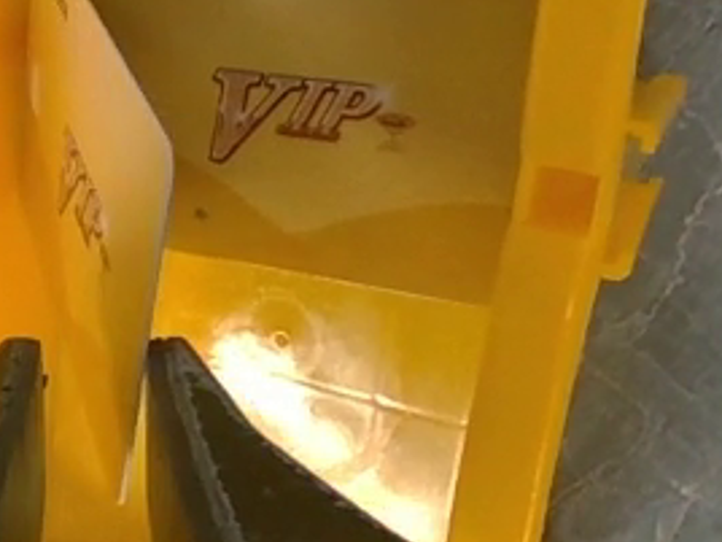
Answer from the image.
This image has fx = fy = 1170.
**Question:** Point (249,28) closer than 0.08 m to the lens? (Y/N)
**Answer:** N

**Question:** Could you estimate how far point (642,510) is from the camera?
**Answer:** around 0.22 m

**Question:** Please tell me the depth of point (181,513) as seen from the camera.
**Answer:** around 0.10 m

